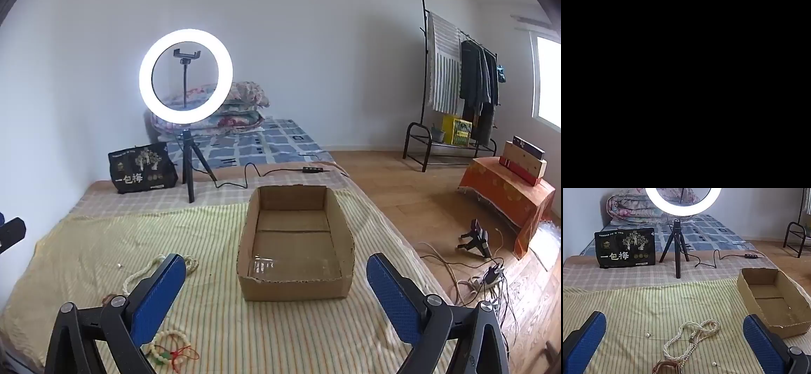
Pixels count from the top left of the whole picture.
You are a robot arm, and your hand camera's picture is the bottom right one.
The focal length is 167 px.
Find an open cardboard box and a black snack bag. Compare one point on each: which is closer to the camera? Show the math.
Open cardboard box: pixel (774, 303), depth ~ 44.0 cm
Black snack bag: pixel (625, 251), depth ~ 61.5 cm
Compare the depths: 44.0 < 61.5
Closer to the camera: open cardboard box
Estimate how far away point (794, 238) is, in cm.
192.7
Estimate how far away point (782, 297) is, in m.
0.464
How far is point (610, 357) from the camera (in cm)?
29.5
